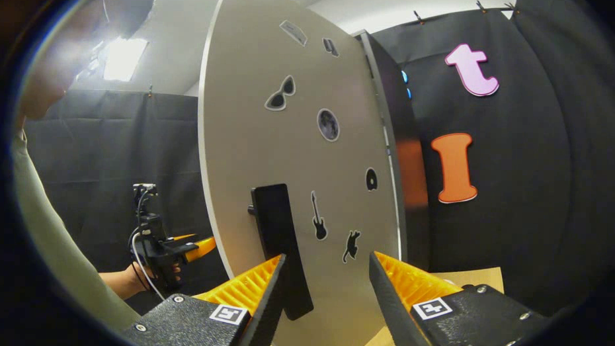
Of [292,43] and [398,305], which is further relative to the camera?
[292,43]

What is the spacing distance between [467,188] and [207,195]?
0.935 metres

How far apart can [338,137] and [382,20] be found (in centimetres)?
121.9

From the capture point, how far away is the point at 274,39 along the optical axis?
218 mm

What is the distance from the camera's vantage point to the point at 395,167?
0.448m

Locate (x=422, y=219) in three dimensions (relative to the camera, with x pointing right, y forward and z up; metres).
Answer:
(0.361, 0.591, -0.174)

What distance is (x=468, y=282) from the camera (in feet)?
1.964

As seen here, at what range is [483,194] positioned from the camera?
663 mm

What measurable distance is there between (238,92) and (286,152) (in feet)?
0.281

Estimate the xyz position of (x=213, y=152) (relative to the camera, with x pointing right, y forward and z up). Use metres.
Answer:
(-0.075, 0.158, 0.018)

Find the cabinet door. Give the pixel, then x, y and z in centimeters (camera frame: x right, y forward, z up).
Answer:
[295,180], at (-1.3, 22.5, -1.0)

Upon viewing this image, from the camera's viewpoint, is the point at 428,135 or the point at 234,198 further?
the point at 428,135

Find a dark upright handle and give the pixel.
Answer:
(280,247)

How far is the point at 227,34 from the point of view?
16.7 centimetres

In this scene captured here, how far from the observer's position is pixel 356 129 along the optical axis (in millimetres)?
350

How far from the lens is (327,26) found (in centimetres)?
33.6

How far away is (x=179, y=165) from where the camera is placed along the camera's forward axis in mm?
1169

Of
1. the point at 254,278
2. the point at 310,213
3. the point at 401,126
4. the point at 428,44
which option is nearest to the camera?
the point at 254,278

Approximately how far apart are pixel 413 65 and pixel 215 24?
3.233 feet
